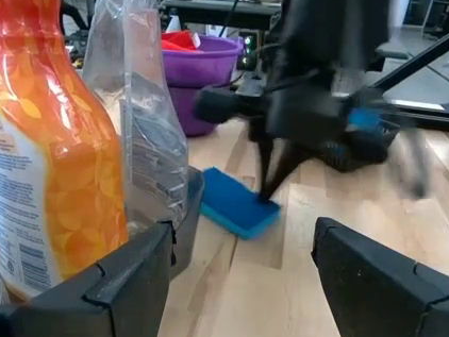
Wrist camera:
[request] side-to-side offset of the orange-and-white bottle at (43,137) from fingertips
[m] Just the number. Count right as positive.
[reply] -0.105
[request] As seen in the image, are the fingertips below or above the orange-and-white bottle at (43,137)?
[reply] below
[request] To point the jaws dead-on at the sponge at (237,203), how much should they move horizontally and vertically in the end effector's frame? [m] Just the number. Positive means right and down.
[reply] [0.013, 0.104]
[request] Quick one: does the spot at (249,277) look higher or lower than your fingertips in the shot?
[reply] lower
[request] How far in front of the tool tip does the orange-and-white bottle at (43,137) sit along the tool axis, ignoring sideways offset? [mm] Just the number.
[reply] 86
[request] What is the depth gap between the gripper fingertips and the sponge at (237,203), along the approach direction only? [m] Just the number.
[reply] 0.244
